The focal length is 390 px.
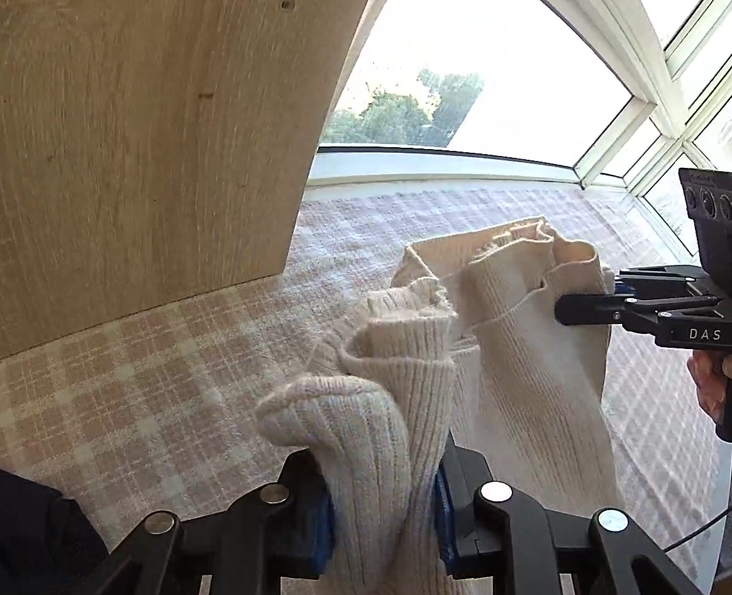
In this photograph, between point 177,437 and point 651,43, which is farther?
point 651,43

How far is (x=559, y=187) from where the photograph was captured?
0.79 metres

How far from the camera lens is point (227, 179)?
0.23 meters

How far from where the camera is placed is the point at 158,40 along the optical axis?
5.23 inches

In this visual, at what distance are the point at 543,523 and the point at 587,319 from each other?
6.00 inches

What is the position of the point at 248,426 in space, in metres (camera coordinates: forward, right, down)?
(0.228, -0.076, 0.081)

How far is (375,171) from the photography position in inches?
18.14

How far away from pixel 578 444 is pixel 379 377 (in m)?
0.13

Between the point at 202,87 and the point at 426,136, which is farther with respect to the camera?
the point at 426,136

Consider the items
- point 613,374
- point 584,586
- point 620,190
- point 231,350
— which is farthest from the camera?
point 620,190

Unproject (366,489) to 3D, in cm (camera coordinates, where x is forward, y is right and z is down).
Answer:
(8.6, 0.0, 4.6)

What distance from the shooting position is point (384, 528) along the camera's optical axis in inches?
3.39

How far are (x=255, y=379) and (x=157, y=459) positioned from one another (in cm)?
8.8

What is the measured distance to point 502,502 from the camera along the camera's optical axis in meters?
0.07

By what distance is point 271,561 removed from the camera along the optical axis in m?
0.07

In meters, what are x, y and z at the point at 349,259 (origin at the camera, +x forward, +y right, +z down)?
(0.361, -0.016, -0.036)

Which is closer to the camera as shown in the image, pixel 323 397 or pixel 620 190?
pixel 323 397

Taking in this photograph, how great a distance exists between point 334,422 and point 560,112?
82.0cm

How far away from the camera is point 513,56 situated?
1.545 ft

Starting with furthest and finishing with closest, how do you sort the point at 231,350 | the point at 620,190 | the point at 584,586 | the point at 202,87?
the point at 620,190 > the point at 231,350 > the point at 202,87 > the point at 584,586

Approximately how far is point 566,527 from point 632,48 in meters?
0.75

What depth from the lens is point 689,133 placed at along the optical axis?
43.20 inches

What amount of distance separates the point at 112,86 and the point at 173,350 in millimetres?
171
